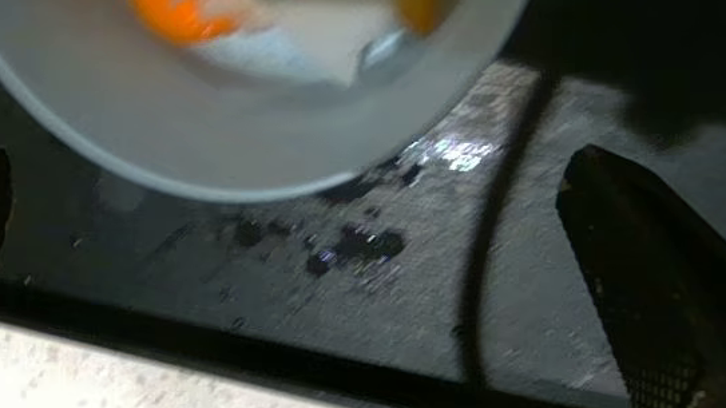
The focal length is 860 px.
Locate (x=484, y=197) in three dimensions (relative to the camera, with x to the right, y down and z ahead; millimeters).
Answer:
(29, -2, 225)

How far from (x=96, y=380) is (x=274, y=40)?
15.2cm

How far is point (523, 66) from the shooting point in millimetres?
211

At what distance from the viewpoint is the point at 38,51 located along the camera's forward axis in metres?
0.181

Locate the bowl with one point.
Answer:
[32,35]

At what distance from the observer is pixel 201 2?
0.183 m

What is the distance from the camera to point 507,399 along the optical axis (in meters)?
0.239

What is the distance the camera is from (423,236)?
23.4 cm

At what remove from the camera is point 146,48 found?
0.194 m

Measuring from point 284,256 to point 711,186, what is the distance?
0.109m

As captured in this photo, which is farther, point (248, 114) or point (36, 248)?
point (36, 248)

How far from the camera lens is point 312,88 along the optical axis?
0.644 ft

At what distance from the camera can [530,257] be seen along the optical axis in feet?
0.747

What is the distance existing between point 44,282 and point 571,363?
163mm

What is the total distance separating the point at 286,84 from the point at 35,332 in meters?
0.127

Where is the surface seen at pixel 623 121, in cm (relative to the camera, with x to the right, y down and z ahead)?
(5.9, -1.9, 21.0)
